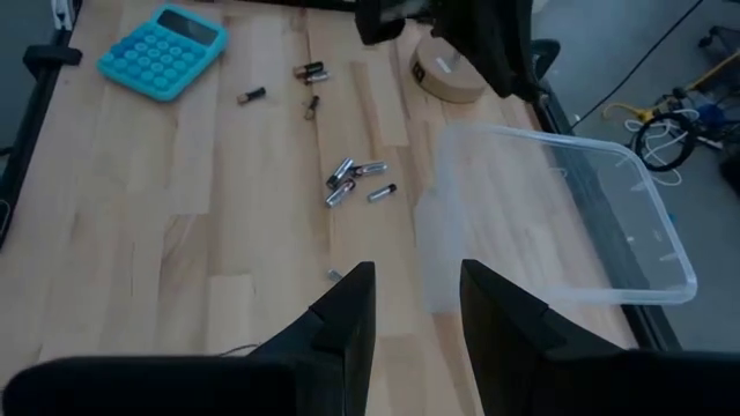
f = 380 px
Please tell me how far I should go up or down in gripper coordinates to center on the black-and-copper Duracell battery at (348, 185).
Move 88mm down.
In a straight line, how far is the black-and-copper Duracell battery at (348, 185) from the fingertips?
The gap is 391mm.
